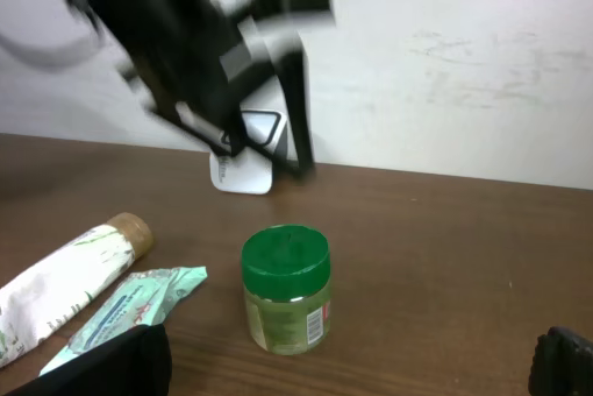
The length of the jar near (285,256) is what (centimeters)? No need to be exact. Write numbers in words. Ten centimetres.
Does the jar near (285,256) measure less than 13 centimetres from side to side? Yes.
